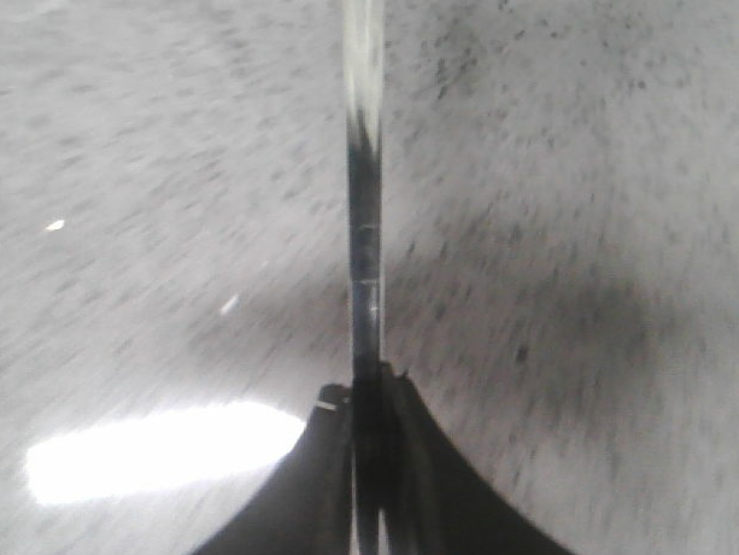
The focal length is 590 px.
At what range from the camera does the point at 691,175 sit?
0.567ft

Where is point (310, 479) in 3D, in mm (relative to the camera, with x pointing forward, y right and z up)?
(80, -8, -27)

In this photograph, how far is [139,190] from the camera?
171mm

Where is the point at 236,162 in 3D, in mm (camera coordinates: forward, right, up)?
(171, -38, 33)

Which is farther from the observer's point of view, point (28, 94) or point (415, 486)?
point (28, 94)

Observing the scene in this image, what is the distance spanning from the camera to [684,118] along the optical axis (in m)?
0.172

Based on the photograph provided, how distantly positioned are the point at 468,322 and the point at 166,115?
10.6cm

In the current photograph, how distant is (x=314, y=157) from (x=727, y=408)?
13.9 cm

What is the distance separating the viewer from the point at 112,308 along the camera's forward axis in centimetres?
17.2

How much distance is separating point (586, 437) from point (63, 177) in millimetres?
169

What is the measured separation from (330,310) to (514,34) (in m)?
0.095

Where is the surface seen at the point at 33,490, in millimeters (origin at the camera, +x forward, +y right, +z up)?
(174, -98, -62)

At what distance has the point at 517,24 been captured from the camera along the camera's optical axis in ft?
0.559

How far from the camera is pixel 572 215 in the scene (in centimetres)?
17.3

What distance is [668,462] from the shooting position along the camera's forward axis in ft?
0.575

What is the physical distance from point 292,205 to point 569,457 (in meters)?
0.109

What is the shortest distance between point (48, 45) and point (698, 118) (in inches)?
7.37

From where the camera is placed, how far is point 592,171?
173mm

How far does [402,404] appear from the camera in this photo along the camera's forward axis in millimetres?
102

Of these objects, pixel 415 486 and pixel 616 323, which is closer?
pixel 415 486
